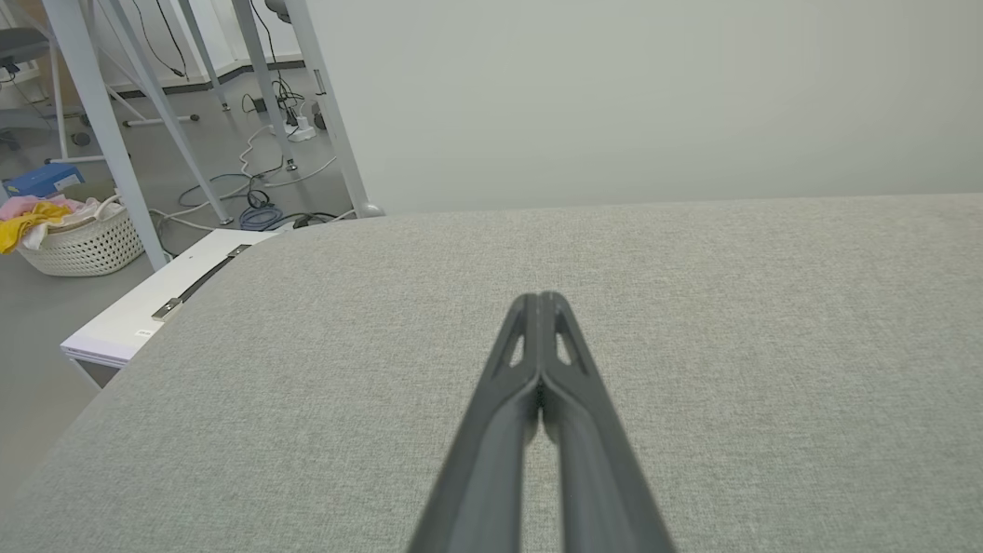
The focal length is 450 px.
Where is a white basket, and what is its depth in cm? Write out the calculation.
Position in the image: (88, 247)
Edge pixels: (69, 225), (93, 275)
Size in pixels = √((93 - 69)² + (275 - 225)²) = 55 px
Physical size ≈ 13.5 cm
Distance = focal length × physical size / size in pixels = 450 × 13.5 / 55 = 110.5 cm
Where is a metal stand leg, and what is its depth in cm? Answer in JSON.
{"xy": [117, 23], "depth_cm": 101.9}
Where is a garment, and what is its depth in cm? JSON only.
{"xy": [47, 211], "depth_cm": 113.0}
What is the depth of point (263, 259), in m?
0.455
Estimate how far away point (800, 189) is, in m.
0.672
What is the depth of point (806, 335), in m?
0.288
